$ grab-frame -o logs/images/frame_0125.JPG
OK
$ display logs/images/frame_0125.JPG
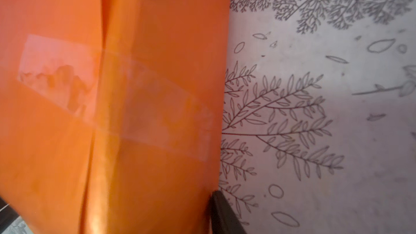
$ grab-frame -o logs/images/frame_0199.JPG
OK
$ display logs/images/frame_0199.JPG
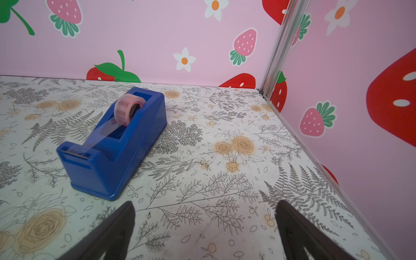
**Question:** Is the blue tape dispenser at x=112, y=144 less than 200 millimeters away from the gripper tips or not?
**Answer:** yes

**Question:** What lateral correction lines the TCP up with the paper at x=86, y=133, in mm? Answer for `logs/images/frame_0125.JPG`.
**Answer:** left 27

